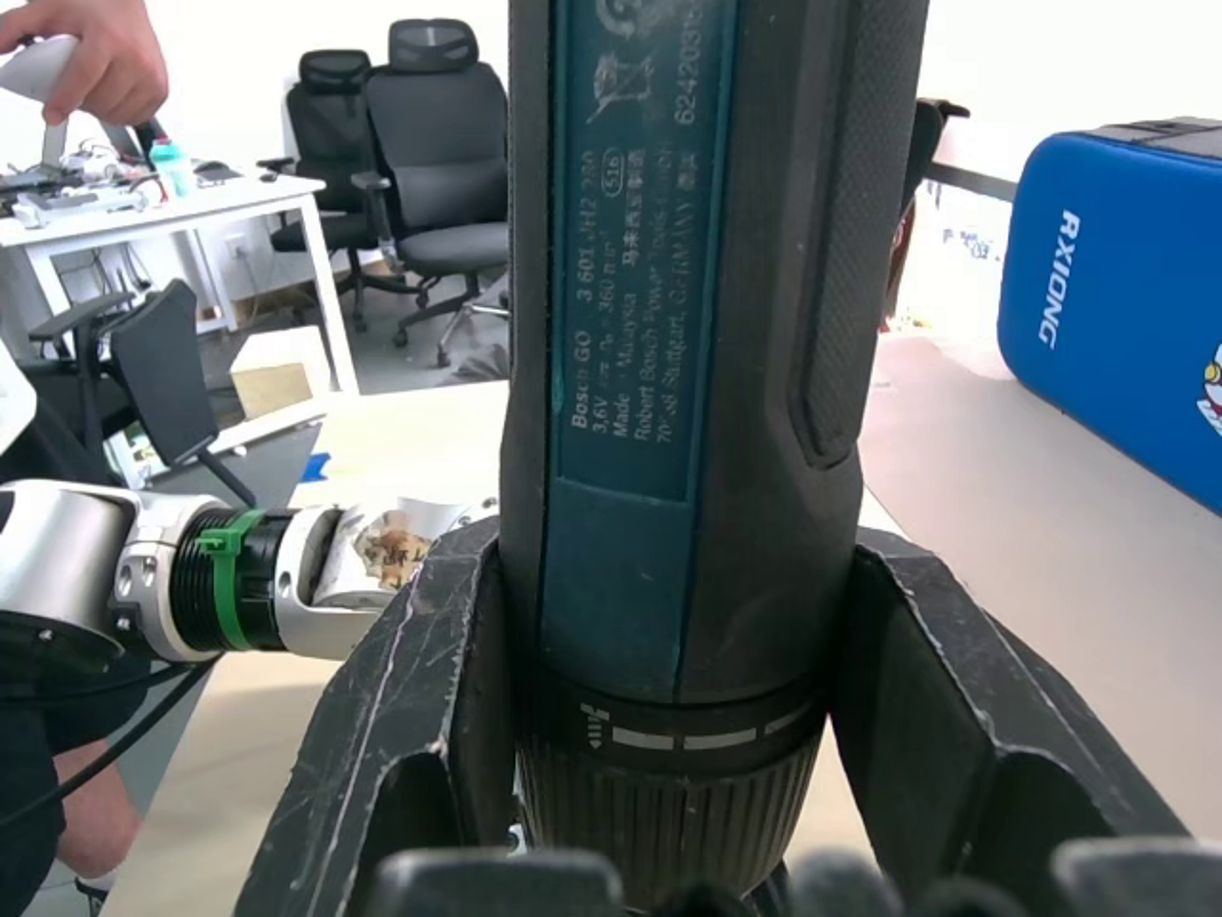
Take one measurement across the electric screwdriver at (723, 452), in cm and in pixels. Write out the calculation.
Real size ≈ 3.3 cm
Edge pixels: (503, 447), (856, 456)
Size in pixels = √((856 − 503)² + (456 − 447)²) = 353 px
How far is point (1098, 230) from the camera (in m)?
0.497
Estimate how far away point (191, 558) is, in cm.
27.6
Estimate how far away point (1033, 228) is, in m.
0.558
